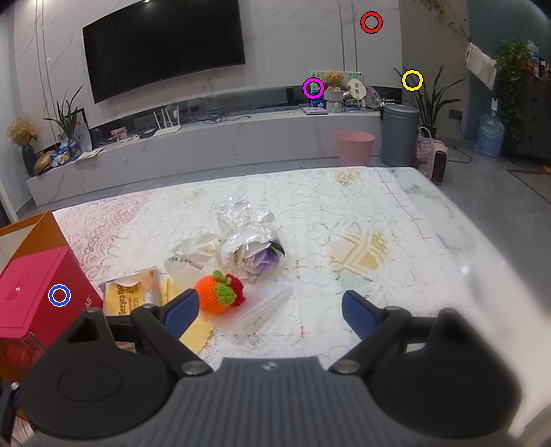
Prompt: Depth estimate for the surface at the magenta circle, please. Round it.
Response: 1.6 m.

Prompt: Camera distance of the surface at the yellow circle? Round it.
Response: 1.5 m.

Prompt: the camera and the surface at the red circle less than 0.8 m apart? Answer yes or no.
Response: No.

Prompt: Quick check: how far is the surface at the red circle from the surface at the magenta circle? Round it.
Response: 0.7 m.

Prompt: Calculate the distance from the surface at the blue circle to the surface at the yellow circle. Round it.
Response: 2.2 m.

